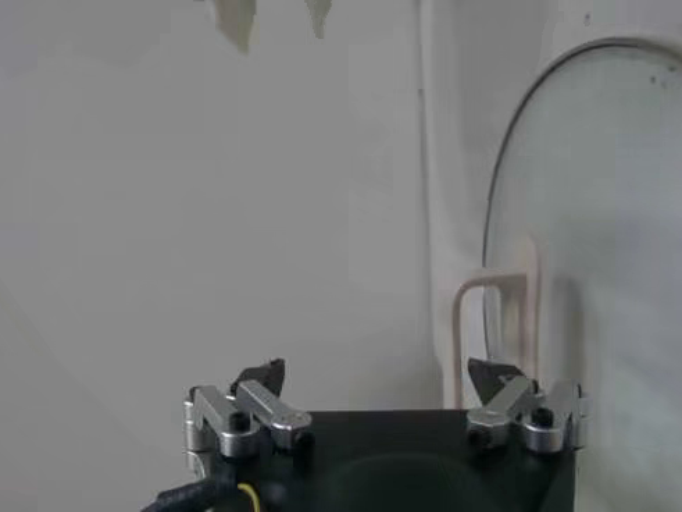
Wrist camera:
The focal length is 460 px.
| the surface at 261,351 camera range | 672 millimeters |
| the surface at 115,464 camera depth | 695 millimeters |
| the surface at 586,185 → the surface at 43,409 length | 768 millimeters |
